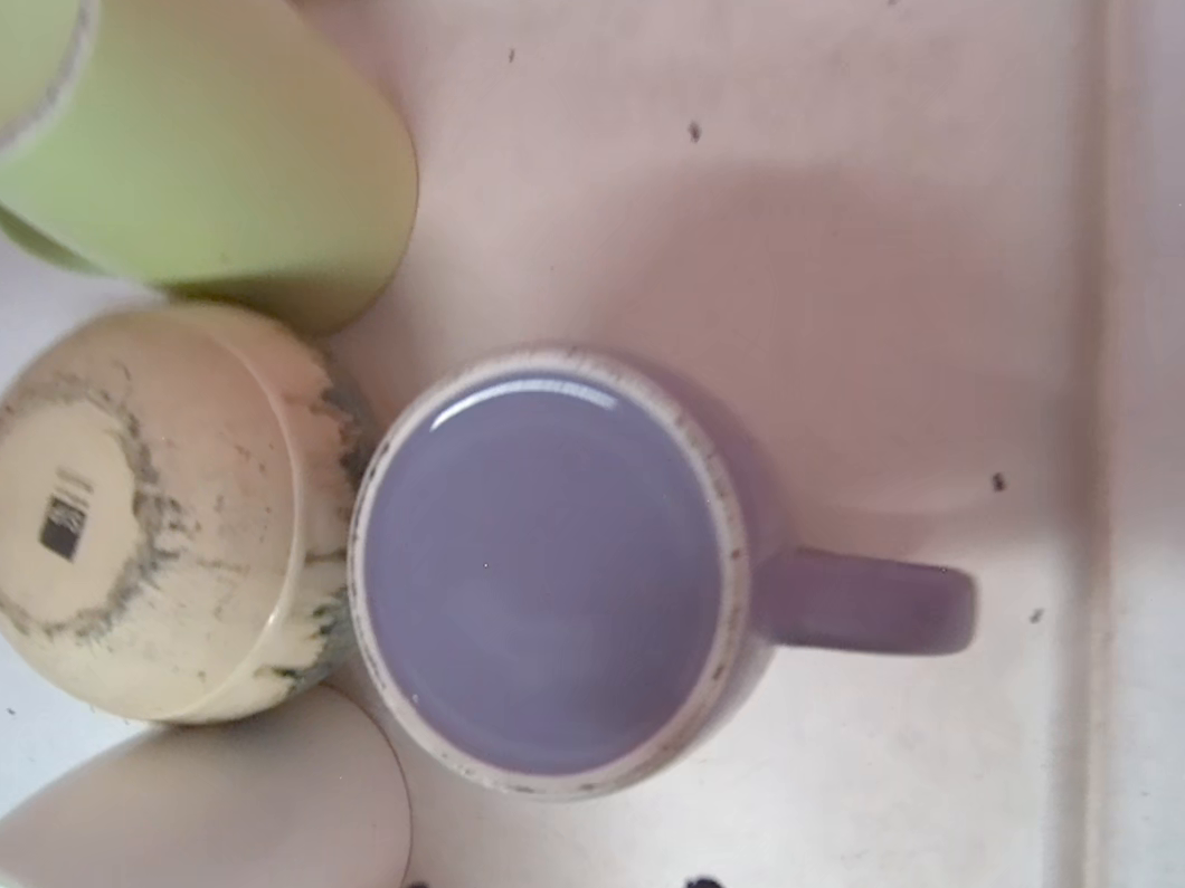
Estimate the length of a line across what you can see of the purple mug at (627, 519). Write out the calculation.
Actual size ≈ 6.5 cm
Edge pixels: (556, 347), (712, 726)
Size in the image = √((712 - 556)² + (726 - 347)²) = 410 px
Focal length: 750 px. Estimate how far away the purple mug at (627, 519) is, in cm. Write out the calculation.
Distance = focal length × actual size / size in the image = 750 × 6.5 / 410 = 11.9 cm
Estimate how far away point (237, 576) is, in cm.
16.1
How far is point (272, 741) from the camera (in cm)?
20.3
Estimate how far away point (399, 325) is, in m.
0.235
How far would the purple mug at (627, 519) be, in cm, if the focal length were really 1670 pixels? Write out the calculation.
Distance = focal length × actual size / size in the image = 1670 × 6.5 / 410 = 26.5 cm
